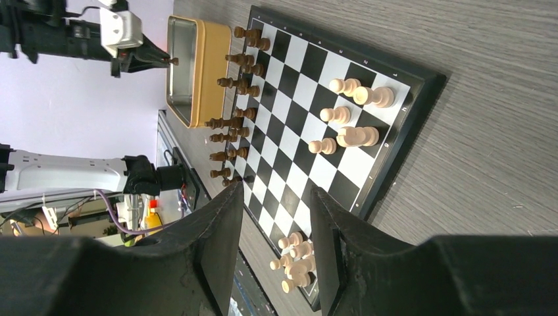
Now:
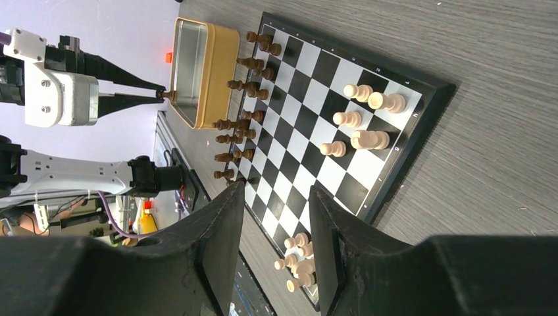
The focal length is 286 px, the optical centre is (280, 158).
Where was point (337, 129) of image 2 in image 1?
[327, 125]
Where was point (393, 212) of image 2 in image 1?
[386, 211]
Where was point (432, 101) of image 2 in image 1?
[421, 93]
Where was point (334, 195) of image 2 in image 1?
[329, 194]
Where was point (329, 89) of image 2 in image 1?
[318, 83]
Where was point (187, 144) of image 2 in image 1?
[186, 143]
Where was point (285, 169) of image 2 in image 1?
[279, 167]
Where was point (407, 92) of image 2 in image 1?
[395, 85]
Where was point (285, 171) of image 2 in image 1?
[279, 169]
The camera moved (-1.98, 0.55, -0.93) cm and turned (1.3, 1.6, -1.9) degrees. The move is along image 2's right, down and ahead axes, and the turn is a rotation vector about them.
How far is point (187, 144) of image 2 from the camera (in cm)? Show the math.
Match in image 1: (186, 143)
Lens distortion: small
Without the rotation = (186, 143) rotated by (-1.3, -1.6, 1.9) degrees = (178, 146)
Parallax in x = 178 - 187 = -9 px, too small to triangulate
Depth by eye: about 72.4 cm
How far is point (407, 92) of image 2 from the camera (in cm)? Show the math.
Match in image 1: (395, 85)
Lens distortion: small
Without the rotation = (395, 85) rotated by (-1.3, -1.6, 1.9) degrees = (387, 96)
Parallax in x = 387 - 407 = -20 px
Pixels from centre = 387 - 280 = 107 px
Depth = (focal length * move right - pixels from centre * move ahead) / parallax = (286 * (-1.98) - 107 * (-0.93)) / (-20) = (-566.28 - (-99.51)) / (-20) = -466.77 / (-20) = 23.3 cm
